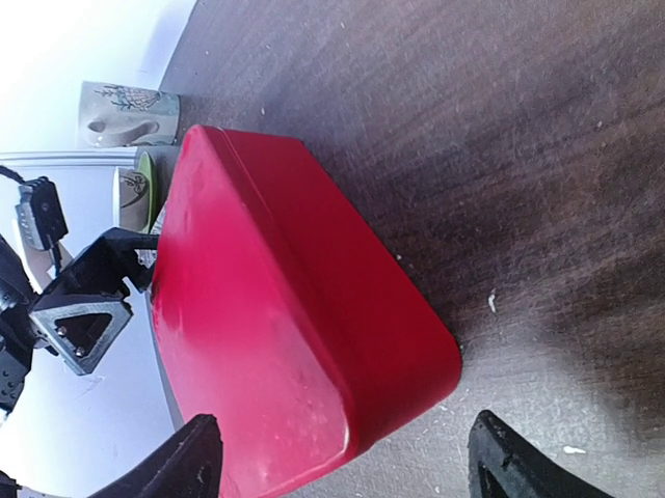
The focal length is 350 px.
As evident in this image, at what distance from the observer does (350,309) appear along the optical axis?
0.121m

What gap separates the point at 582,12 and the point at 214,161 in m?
0.164

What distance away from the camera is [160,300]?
8.94 inches

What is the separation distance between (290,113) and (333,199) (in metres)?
0.085

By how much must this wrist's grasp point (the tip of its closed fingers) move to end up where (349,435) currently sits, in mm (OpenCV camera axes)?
(2, 1, 3)

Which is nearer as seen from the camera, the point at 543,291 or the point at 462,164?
the point at 543,291

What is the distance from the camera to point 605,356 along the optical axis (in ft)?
0.299

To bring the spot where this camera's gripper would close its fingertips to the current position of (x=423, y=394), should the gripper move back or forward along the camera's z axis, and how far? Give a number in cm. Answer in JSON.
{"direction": "forward", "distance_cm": 2.3}

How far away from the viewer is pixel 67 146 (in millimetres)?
634

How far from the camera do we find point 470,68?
12.3 centimetres

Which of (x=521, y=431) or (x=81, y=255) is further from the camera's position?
(x=81, y=255)

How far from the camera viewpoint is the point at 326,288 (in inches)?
4.84

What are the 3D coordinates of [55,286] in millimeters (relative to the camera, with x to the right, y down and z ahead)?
(-232, 33, 225)

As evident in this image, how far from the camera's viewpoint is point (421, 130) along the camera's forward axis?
145 mm

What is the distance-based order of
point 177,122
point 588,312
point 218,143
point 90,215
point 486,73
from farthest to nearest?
point 90,215 → point 177,122 → point 218,143 → point 486,73 → point 588,312

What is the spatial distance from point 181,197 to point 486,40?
17.2 centimetres

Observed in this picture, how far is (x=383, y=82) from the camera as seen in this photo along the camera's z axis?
0.158 metres

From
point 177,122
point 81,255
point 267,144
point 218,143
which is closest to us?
point 218,143

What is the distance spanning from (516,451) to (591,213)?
78mm

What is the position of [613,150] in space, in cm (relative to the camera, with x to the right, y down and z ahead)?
(8.9, -3.1, 8.6)

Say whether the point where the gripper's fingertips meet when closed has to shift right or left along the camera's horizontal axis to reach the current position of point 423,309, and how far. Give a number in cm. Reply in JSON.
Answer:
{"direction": "right", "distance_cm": 3.3}

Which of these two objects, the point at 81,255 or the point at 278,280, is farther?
the point at 81,255

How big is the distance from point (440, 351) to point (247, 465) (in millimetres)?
108

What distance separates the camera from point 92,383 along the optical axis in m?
0.582

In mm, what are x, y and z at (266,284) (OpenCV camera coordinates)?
(-25, 13, 121)

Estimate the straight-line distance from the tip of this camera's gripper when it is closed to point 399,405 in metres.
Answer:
0.024

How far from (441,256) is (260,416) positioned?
100 millimetres
